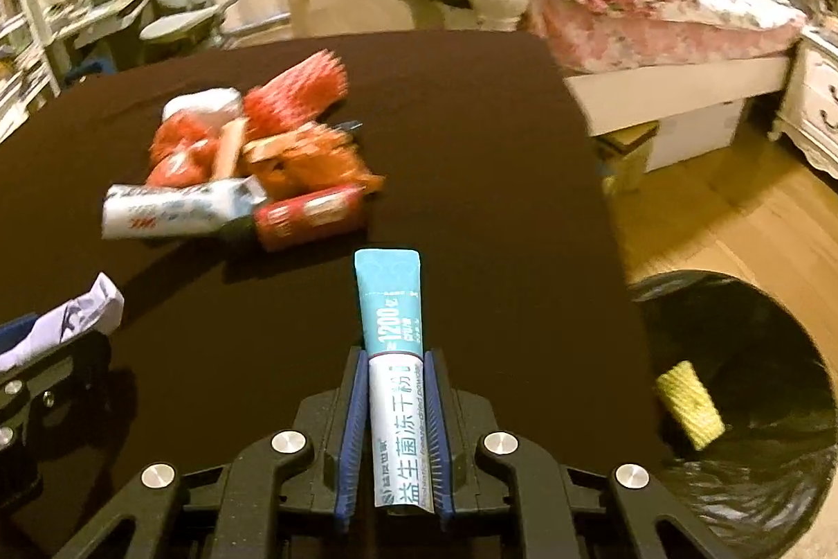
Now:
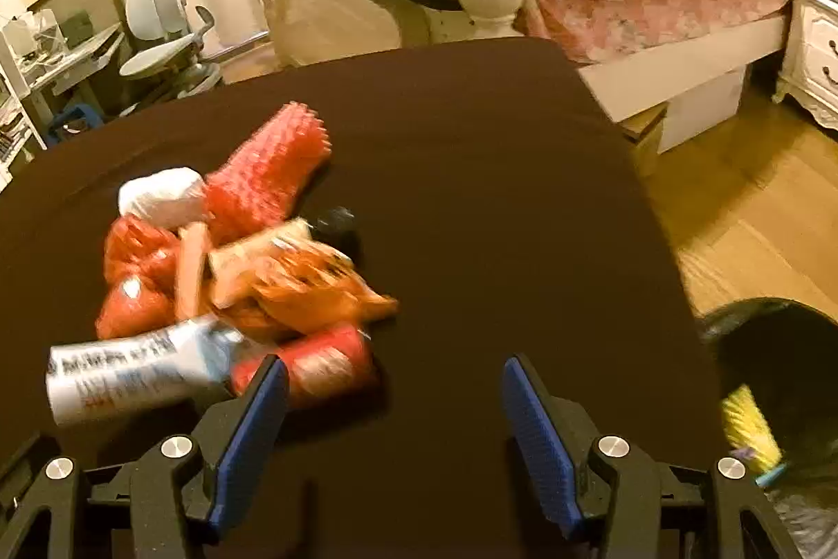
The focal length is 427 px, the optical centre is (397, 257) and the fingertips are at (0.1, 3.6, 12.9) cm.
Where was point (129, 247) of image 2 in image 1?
[177, 134]
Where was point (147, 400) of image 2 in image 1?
[182, 227]
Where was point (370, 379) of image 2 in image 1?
[358, 223]
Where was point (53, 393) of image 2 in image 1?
[108, 211]
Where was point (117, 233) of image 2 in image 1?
[167, 125]
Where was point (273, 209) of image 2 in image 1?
[298, 120]
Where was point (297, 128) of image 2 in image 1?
[326, 67]
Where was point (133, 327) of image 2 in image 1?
[177, 183]
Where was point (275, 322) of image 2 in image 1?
[292, 179]
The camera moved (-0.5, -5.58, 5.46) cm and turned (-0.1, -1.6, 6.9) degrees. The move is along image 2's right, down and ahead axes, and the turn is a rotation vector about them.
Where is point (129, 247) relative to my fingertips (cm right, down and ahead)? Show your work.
Match in image 1: (177, 134)
Lens distortion: too large to triangulate
Depth ≈ 18.1 cm
Right of the camera ≈ -13.3 cm
Down from the camera ≈ -0.5 cm
From the fingertips = (right, down, depth) - fingertips = (-13.3, -0.5, 18.1) - (0.1, 3.6, 12.9) = (-13.4, -4.1, 5.2) cm
Between the fingers? no
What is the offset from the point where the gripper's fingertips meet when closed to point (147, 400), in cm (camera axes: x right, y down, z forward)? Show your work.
Match in image 1: (182, 227)
Lens distortion: too large to triangulate
Depth ≈ 13.4 cm
Right of the camera ≈ -9.4 cm
Down from the camera ≈ 5.4 cm
From the fingertips = (right, down, depth) - fingertips = (-9.4, 5.4, 13.4) - (0.1, 3.6, 12.9) = (-9.5, 1.8, 0.5) cm
Between the fingers? no
